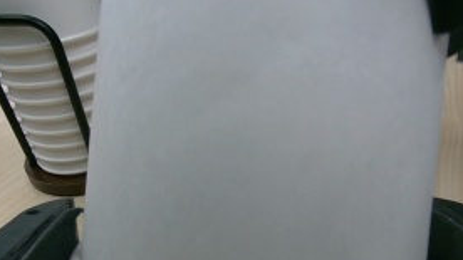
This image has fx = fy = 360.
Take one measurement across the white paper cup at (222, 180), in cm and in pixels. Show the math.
Physical span ≈ 6.6 cm
Endpoints: (88, 175), (431, 188)
Span in pixels = √((431 - 88)² + (188 - 175)²) = 343 px
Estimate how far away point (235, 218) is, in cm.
5.7
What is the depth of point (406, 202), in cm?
6.3
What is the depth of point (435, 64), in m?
0.063
